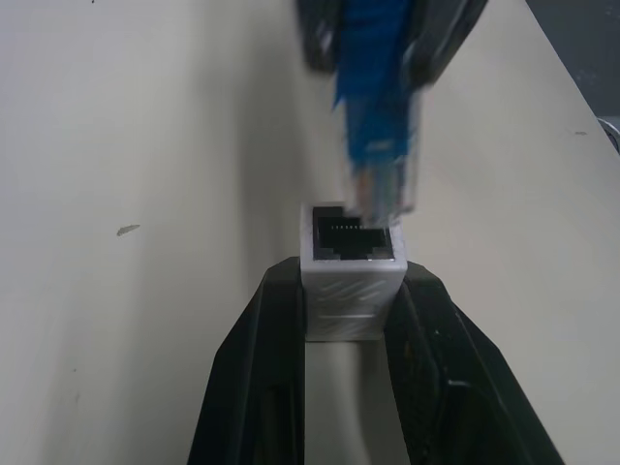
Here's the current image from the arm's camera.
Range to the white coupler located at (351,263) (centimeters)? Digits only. 7
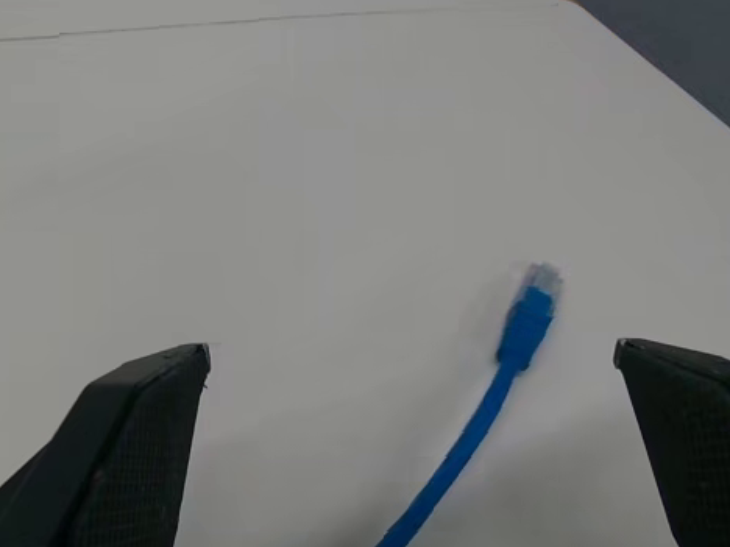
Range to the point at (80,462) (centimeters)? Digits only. 6
